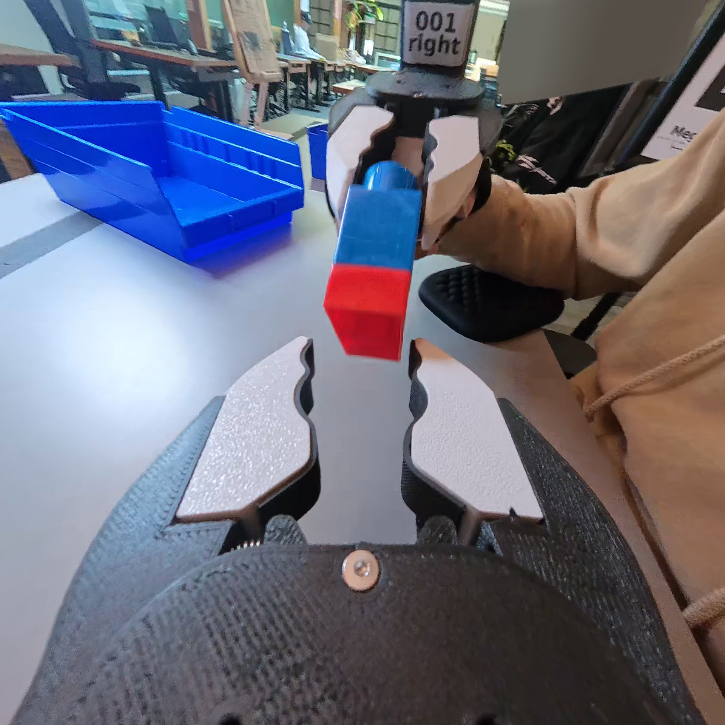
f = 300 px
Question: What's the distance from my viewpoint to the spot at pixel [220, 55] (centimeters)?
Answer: 269.9 cm

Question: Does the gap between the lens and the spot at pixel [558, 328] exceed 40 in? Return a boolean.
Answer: true

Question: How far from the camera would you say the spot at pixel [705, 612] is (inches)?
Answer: 6.4 in

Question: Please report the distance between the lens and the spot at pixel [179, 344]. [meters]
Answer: 0.267 m

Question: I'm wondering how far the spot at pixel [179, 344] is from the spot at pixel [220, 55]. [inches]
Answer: 149.6 in

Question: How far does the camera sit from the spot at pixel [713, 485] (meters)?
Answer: 0.171 m

